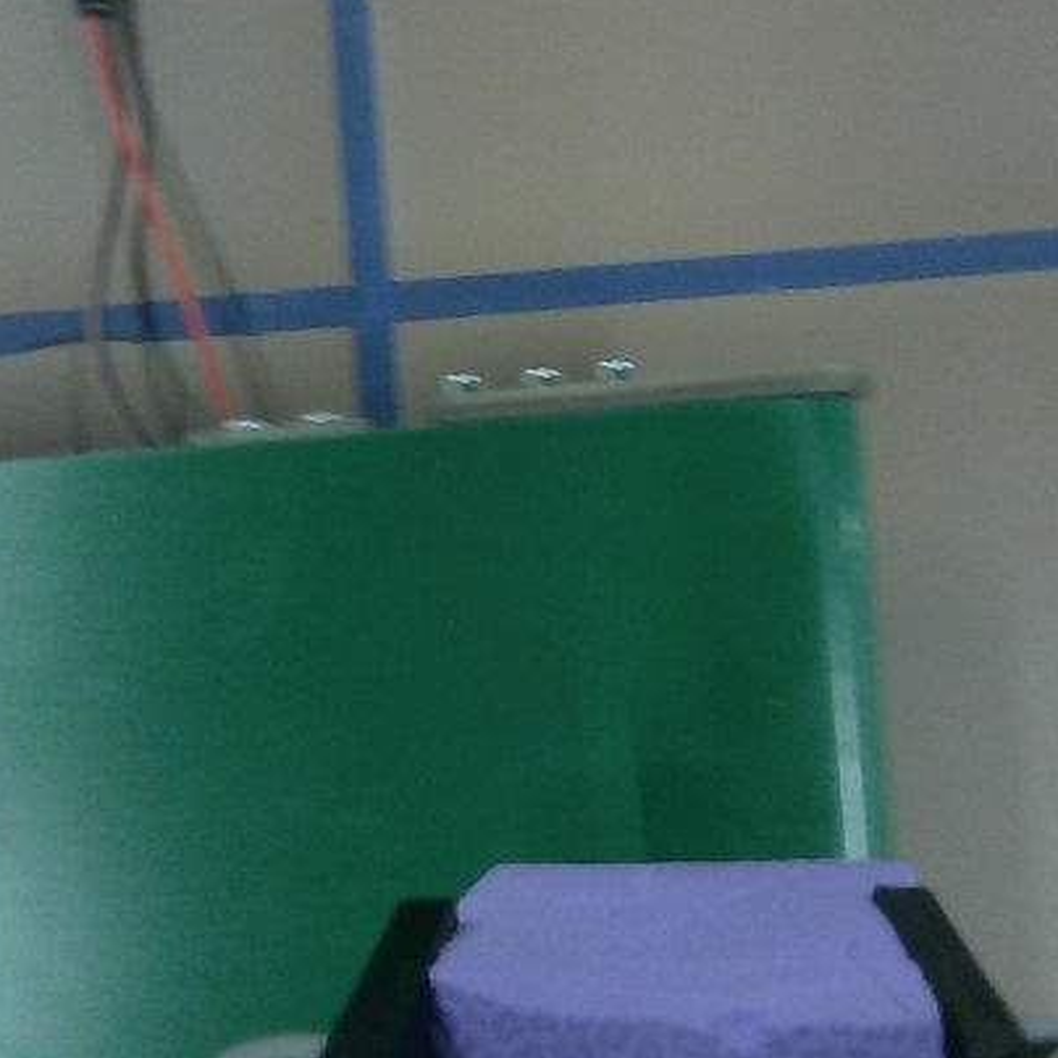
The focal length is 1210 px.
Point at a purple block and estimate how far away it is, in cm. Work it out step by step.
Pixel: (623, 1001)
Edge pixels: (439, 1002), (933, 1002)
Size in pixels = 933 - 439 = 494 px
True size: about 5.0 cm
Distance from the camera = focal length * true size / size in pixels = 1210 * 5.0 / 494 = 12.2 cm
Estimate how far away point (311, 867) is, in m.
0.220
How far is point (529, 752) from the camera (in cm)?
22.0
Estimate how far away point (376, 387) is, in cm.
29.2
